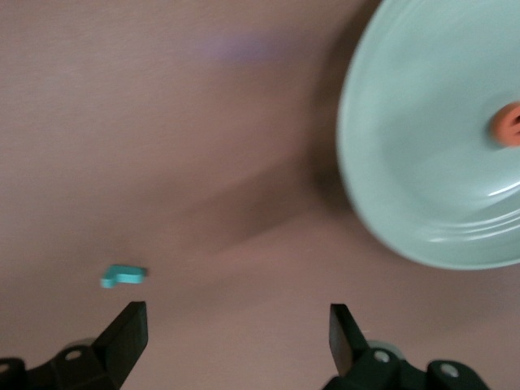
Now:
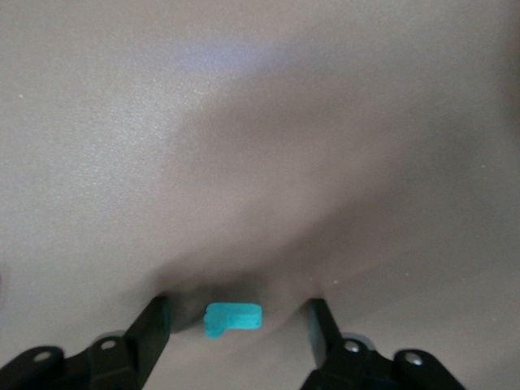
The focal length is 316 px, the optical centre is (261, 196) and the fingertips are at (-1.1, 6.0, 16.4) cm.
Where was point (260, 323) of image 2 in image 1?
[142, 280]
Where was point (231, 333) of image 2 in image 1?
[122, 285]
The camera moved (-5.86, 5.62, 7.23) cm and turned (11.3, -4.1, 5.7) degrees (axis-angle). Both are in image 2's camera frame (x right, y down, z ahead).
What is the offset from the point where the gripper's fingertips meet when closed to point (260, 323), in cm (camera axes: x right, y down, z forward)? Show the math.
Match in image 1: (142, 280)
Lens distortion: small
Without the rotation = (142, 280) rotated by (-11.3, 4.1, -5.7) degrees = (171, 360)
Disparity in x = 171 − 260 = -89 px
Pixels from centre = 171 − 261 = -90 px
Depth = (focal length × move right − pixels from centre × move ahead) ÷ disparity = (316 × (-5.86) − (-90) × 7.23) ÷ (-89) = (-1851.76 − (-650.7)) ÷ (-89) = -1201.06 ÷ (-89) = 13.5 cm
Right of the camera = (x − centre x) × depth ÷ focal length = (260 − 261) × 13.5 ÷ 316 = 0.0 cm
Down from the camera = (y − centre y) × depth ÷ focal length = (323 − 196) × 13.5 ÷ 316 = 5.4 cm
From the fingertips = (right, down, depth) − fingertips = (0.0, 5.4, 13.5) − (-1.1, 6.0, 16.4) = (1.1, -0.6, -2.9) cm
Between the fingers? maybe
